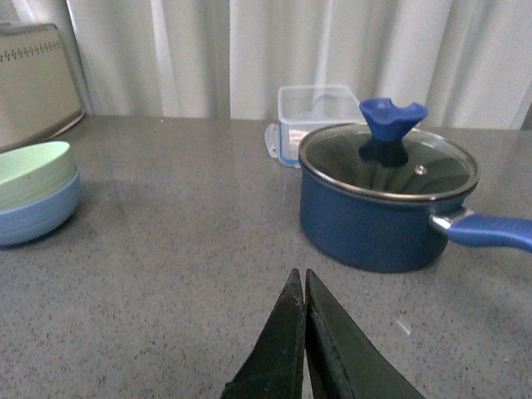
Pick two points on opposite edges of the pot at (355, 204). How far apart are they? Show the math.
Real span ≈ 14.7 cm
Edge pixels: (398, 108), (423, 266)
Span in pixels = √((423 - 398)² + (266 - 108)²) = 160 px
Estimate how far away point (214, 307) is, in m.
0.275
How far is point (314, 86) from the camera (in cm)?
65.0
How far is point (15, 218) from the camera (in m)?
0.306
